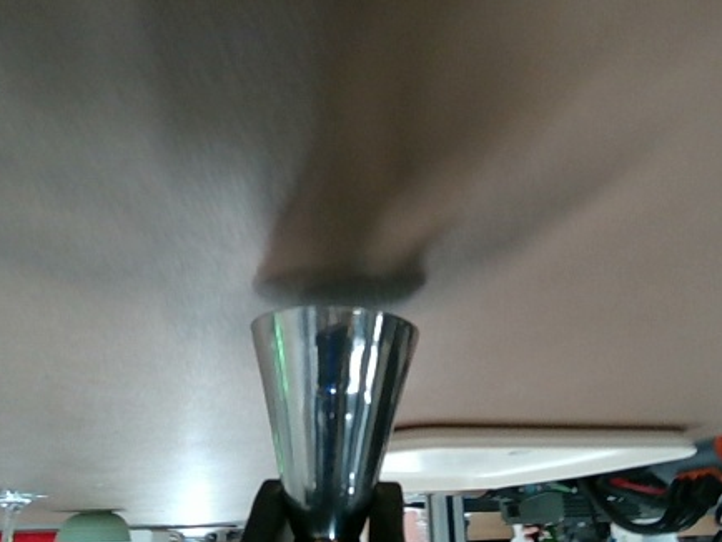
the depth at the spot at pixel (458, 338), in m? ~0.200 meters.
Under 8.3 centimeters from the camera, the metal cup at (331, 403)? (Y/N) N.
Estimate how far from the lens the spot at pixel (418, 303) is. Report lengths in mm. ~169 millimeters.
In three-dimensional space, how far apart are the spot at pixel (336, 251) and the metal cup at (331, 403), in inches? ~1.3 inches.
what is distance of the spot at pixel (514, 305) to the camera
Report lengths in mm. ~173 millimeters.
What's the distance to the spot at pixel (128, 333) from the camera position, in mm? ~185 millimeters.
